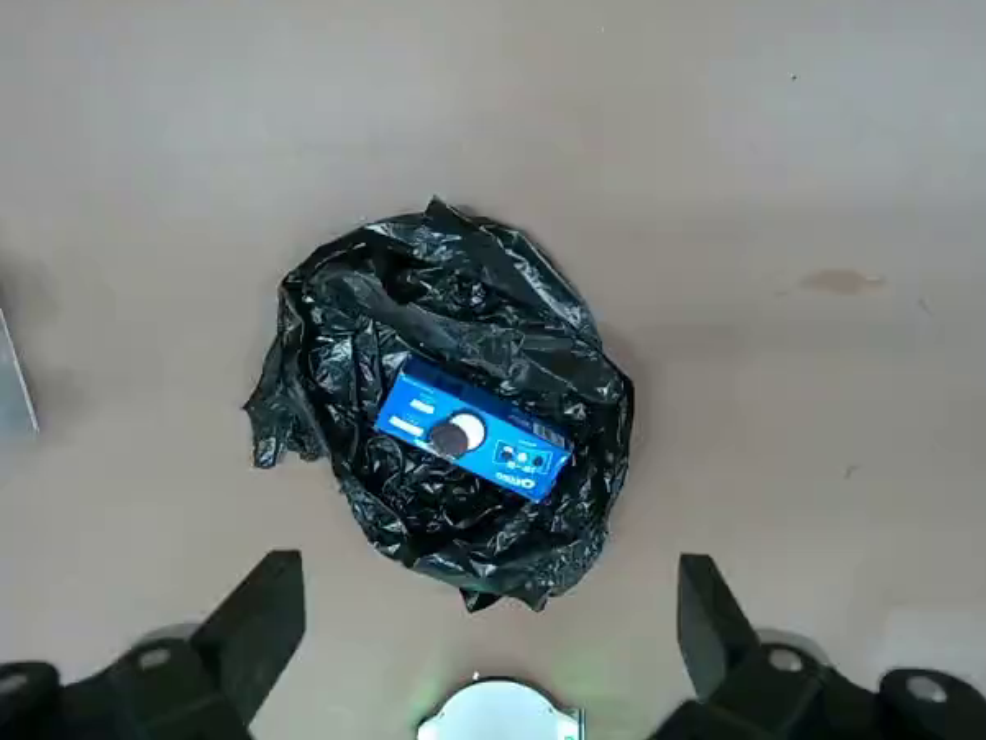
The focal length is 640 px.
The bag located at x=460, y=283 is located 38.3 cm from the end effector's fingertips.
